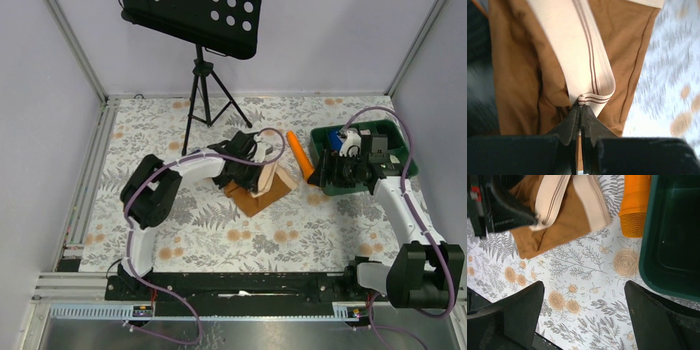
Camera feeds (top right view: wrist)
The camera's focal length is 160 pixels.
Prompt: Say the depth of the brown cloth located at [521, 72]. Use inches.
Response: About 4.6in from the camera.

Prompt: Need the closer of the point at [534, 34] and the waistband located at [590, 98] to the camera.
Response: That's the point at [534, 34].

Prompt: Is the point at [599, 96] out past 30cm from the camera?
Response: Nope

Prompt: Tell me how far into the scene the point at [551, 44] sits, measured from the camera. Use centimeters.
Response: Approximately 12.6cm.

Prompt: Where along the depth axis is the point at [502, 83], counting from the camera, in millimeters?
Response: 109mm or so.

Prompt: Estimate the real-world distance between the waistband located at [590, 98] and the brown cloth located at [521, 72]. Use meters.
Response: My estimate is 0.062m.

